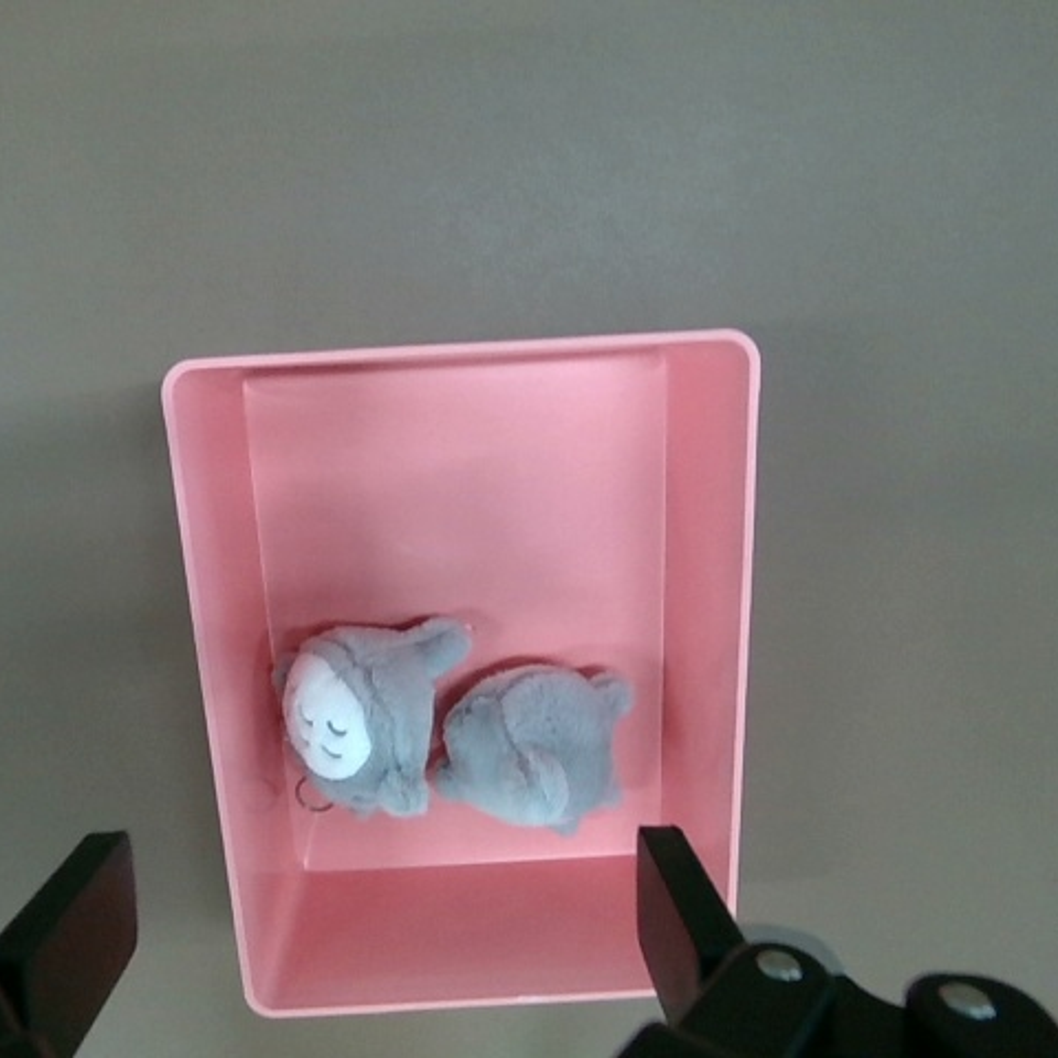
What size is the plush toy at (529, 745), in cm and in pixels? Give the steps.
Actual size ≈ 8.7 cm
Edges: (443, 732), (611, 758)
Size in pixels = √((611 − 443)² + (758 − 732)²) = 170 px
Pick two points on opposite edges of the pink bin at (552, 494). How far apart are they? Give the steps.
Actual size ≈ 24.0 cm
Edges: (204, 689), (745, 660)
Size in pixels = √((745 − 204)² + (689 − 660)²) = 542 px
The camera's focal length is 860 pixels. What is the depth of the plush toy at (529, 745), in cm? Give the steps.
Depth = focal length × actual size / size in pixels = 860 × 8.7 / 170 = 44.0 cm
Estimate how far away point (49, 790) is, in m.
0.496
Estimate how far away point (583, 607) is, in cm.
47.2
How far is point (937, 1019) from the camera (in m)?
0.093
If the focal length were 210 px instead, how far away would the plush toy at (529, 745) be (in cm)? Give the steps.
Depth = focal length × actual size / size in pixels = 210 × 8.7 / 170 = 10.7 cm
